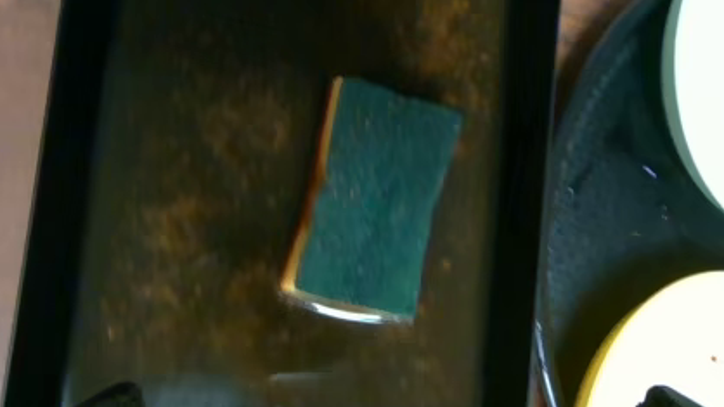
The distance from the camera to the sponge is 22 cm.
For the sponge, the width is 5 cm.
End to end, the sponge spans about 9 cm.
